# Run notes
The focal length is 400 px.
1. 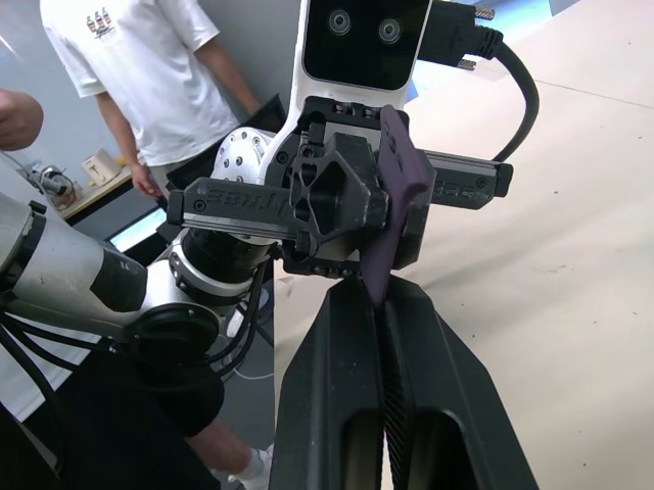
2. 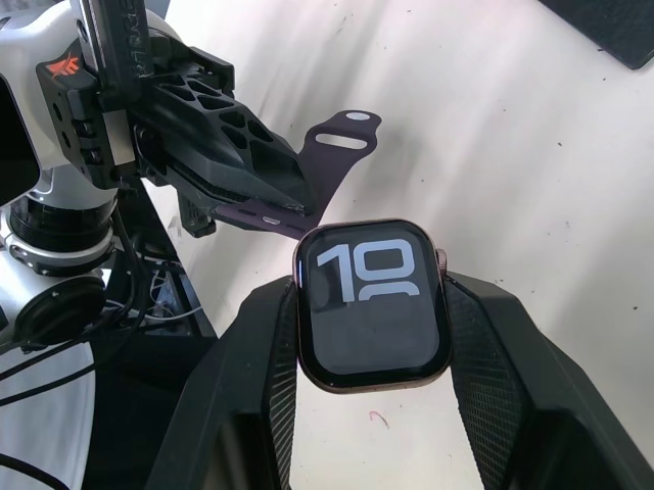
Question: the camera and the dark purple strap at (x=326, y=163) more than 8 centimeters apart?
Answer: yes

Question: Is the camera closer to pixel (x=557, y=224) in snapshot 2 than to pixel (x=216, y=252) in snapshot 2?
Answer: yes

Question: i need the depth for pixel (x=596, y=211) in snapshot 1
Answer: 29.1 centimeters

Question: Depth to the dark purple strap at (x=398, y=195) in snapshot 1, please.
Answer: 7.4 centimeters

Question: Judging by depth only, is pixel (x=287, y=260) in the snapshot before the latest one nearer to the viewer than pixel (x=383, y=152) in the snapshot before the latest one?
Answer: no

